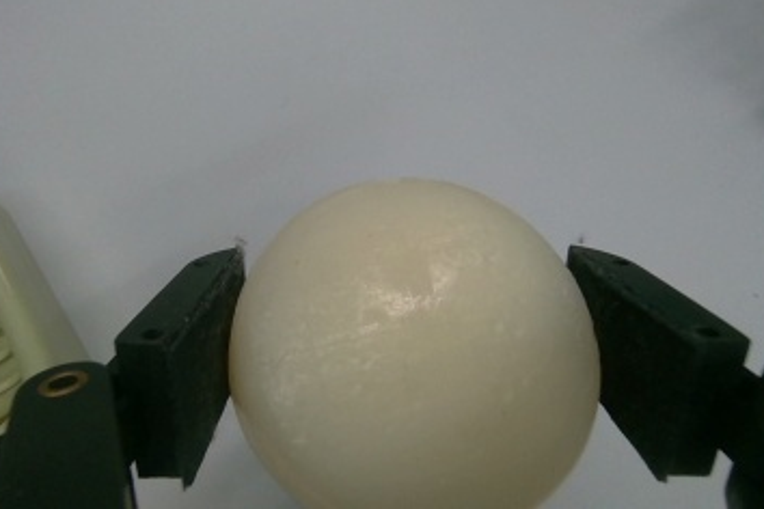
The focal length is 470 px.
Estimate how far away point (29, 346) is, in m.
0.132
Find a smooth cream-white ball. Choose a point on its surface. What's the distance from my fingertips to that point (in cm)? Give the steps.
Where the fingertips would meet: pixel (396, 281), depth ≈ 11.4 cm
Smooth cream-white ball: pixel (415, 374), depth ≈ 6.9 cm
Ahead = object depth − fingertip depth = 6.9 − 11.4 = -4.5 cm
Right of the fingertips ≈ -0.1 cm
Down from the fingertips ≈ 1.1 cm
Straight-line distance = √(ahead² + right² + down²) = √((-4.5)² + (-0.1)² + 1.1²) = 4.6 cm
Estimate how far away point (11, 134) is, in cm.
20.8
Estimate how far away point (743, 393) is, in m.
0.065
